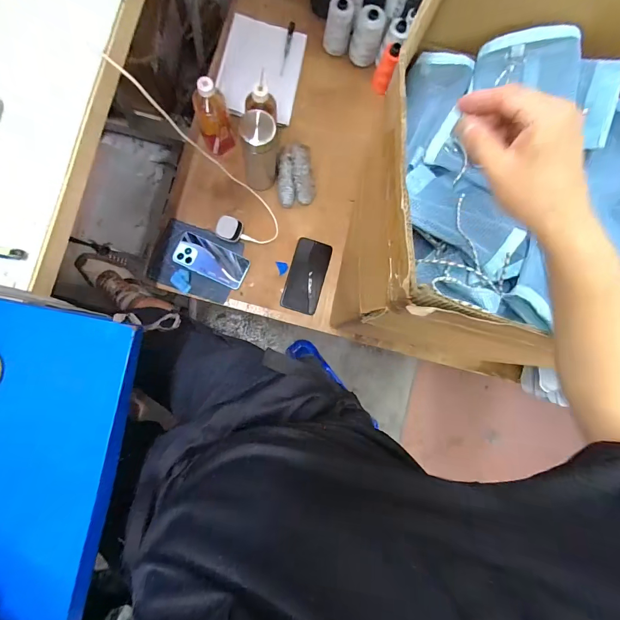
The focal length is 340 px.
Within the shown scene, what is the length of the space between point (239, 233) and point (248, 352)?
15.36 inches

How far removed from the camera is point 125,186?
47.65 inches

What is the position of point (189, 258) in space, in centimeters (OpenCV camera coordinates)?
(-28.1, -12.0, 80.1)

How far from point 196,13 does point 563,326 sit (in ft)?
4.124

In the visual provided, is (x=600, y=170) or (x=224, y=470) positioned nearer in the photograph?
(x=224, y=470)

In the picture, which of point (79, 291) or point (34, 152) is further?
point (79, 291)

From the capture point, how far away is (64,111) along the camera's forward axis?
535 mm

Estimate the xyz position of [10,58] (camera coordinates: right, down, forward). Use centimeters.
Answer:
(-38.3, -32.2, 44.0)

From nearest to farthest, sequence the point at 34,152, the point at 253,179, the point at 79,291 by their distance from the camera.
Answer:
the point at 34,152 < the point at 253,179 < the point at 79,291

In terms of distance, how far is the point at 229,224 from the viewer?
2.613ft

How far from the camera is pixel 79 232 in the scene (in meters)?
1.151

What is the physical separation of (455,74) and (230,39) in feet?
1.890

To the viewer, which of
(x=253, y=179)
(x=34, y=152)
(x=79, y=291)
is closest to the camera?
(x=34, y=152)

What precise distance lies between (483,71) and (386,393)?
0.977 m

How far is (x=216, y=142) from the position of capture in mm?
778

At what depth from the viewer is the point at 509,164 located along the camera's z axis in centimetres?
27.9

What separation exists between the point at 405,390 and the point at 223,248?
82.1 centimetres

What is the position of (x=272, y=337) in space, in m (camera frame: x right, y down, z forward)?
(-0.132, 0.097, 1.219)

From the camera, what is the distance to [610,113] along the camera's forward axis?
47.6 centimetres

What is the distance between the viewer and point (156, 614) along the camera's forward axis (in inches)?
9.89

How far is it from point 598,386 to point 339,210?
0.639m

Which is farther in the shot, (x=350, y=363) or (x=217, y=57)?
(x=350, y=363)

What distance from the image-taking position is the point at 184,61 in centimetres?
112.2
